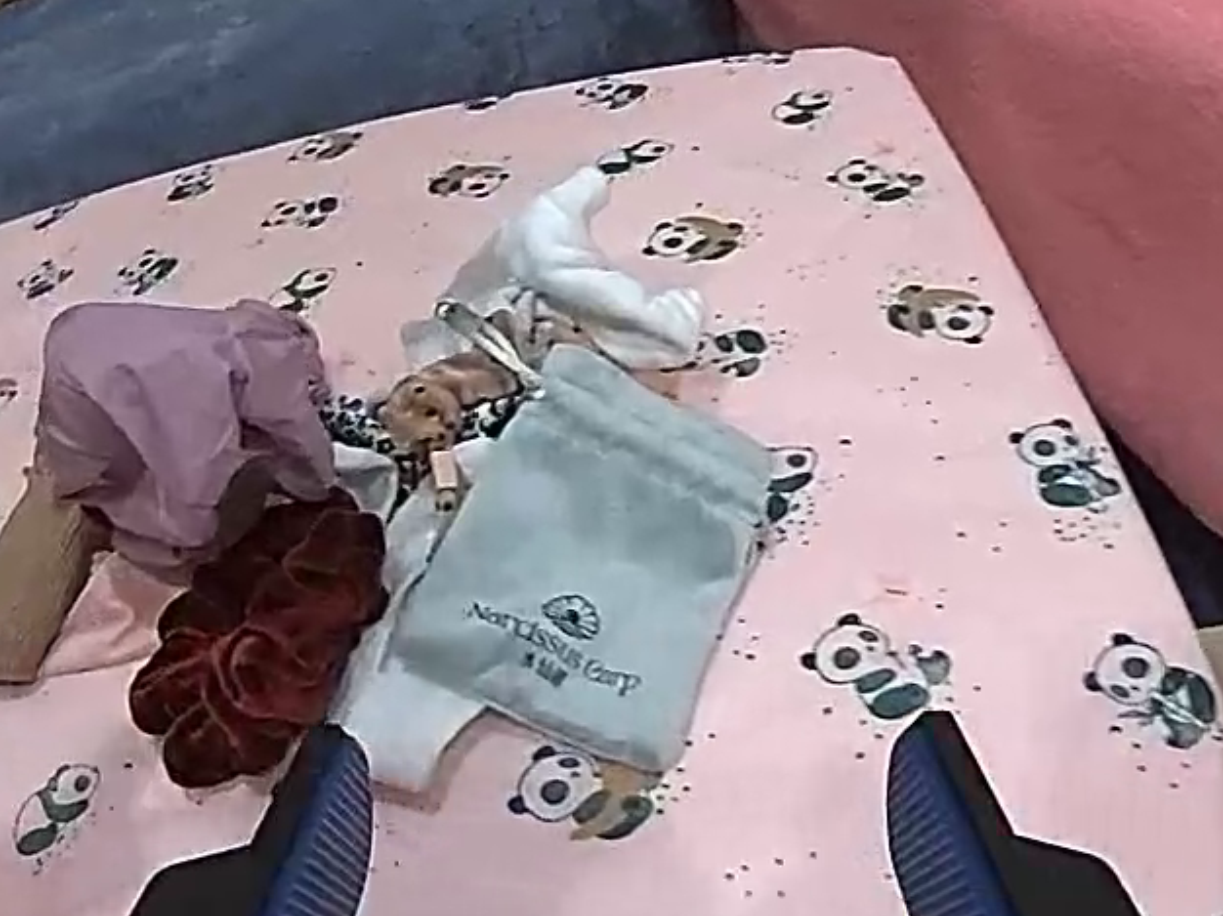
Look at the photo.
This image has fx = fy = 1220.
Q1. In which direction, rightward or leftward from the camera, would a sideways sweep of the scrunchie bring it into contact with the grey pouch?
A1. rightward

Q2. Which way should the scrunchie slide to get farther from the centre of the photo, left or right?
A2. left

